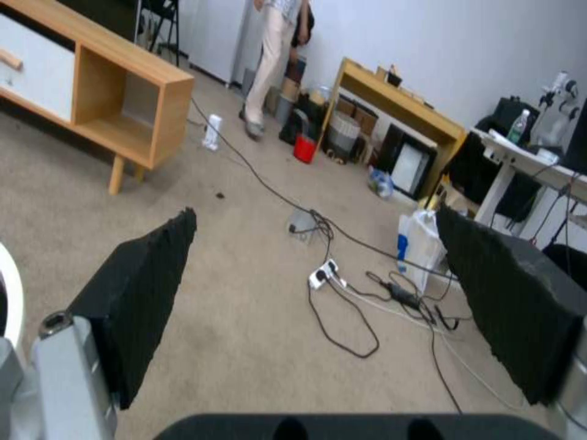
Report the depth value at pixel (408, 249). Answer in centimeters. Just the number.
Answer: 174.8
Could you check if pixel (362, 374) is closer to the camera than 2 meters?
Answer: Yes.
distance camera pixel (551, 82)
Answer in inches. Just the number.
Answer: 150.3
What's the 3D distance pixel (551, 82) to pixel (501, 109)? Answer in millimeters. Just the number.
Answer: 737
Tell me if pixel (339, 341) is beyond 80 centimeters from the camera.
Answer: Yes.
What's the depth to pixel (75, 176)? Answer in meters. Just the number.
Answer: 1.136
